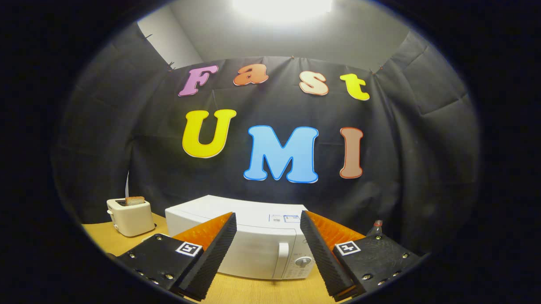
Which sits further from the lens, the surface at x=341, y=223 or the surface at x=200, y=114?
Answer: That's the surface at x=200, y=114.
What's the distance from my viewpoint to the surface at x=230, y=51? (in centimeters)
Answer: Approximately 164.3 centimeters.
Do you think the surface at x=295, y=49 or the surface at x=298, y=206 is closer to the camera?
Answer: The surface at x=298, y=206 is nearer the lens.
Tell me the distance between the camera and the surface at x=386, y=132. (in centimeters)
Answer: 66.5 centimeters.
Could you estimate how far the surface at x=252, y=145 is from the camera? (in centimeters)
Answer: About 66.9 centimeters from the camera.
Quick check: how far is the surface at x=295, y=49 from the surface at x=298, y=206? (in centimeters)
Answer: 218.9 centimeters
